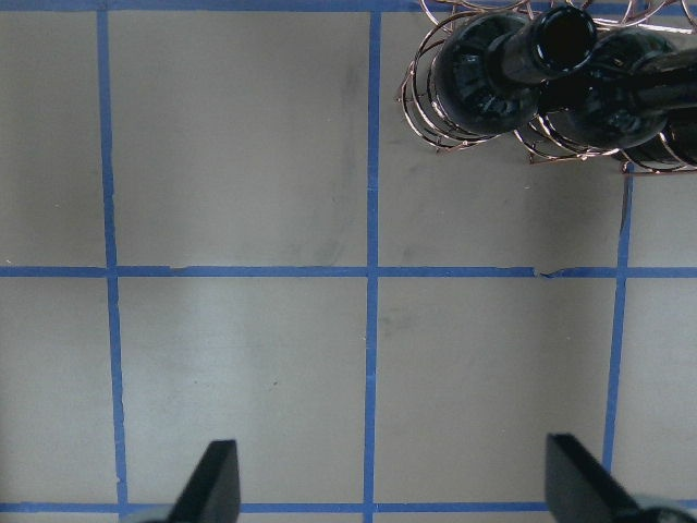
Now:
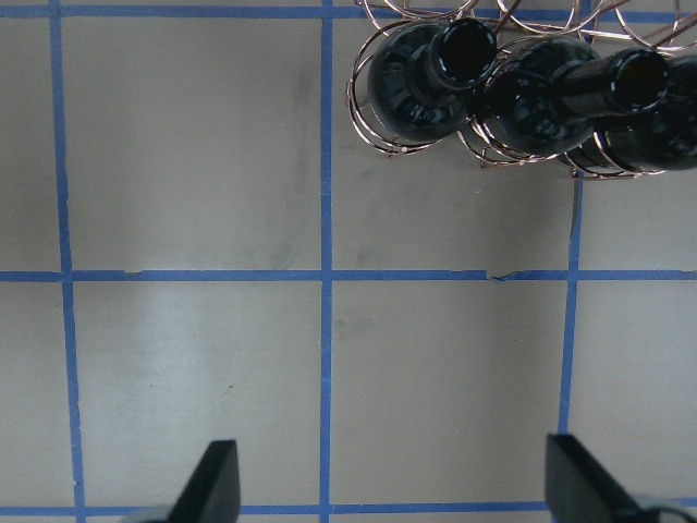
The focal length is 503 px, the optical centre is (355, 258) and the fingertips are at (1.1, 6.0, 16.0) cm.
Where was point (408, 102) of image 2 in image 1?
[479, 94]
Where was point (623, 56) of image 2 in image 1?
out of view
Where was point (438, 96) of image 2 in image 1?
[511, 88]
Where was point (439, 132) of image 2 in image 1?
[506, 125]
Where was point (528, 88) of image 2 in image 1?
[599, 81]
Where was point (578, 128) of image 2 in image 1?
[652, 120]
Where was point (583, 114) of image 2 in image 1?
[661, 106]
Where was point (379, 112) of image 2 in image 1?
[446, 104]
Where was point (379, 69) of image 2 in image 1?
[448, 61]
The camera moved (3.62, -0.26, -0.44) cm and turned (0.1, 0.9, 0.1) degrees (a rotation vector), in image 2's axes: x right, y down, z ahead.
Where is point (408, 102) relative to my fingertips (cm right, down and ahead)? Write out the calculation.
In image 1: (479, 94)
Lens distortion: small
Without the rotation = (479, 94) rotated by (-0.1, -0.9, -0.1) degrees = (470, 95)
Disparity in x = 470 - 408 = 62 px
Pixels from centre = 470 - 355 = 115 px
Depth = (focal length × move right - pixels from centre × move ahead) / disparity = (503 × 3.62 - 115 × (-0.44)) / 62 = (1820.86 - (-50.6)) / 62 = 1871.46 / 62 = 30.2 cm
Right of the camera = (x - centre x) × depth / focal length = (408 - 355) × 30.2 / 503 = 3.2 cm
Down from the camera = (y - centre y) × depth / focal length = (102 - 258) × 30.2 / 503 = -9.4 cm
Offset = (right, down, depth) - fingertips = (3.2, -9.4, 30.2) - (1.1, 6.0, 16.0) = (2.1, -15.4, 14.2) cm
Between the fingers? no
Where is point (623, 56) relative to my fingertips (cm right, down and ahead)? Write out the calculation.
In image 1: out of view, so can't triangulate
Depth by eye ≈ 21.8 cm
Right of the camera = (x - centre x) × depth / focal length = (623 - 355) × 21.8 / 503 = 11.6 cm
Down from the camera = (y - centre y) × depth / focal length = (56 - 258) × 21.8 / 503 = -8.8 cm
Offset = (right, down, depth) - fingertips = (11.6, -8.8, 21.8) - (1.1, 6.0, 16.0) = (10.5, -14.8, 5.8) cm
Between the fingers? no
